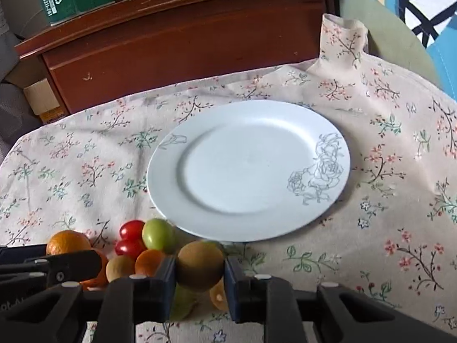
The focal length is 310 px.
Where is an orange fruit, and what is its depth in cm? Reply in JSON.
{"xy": [148, 260], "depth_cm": 22.2}
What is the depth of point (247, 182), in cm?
29.0
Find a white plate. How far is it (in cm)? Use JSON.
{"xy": [245, 171], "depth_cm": 30.2}
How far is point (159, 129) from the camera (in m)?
0.397
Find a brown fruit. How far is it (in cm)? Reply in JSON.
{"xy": [199, 270], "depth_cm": 13.7}
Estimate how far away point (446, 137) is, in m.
0.197
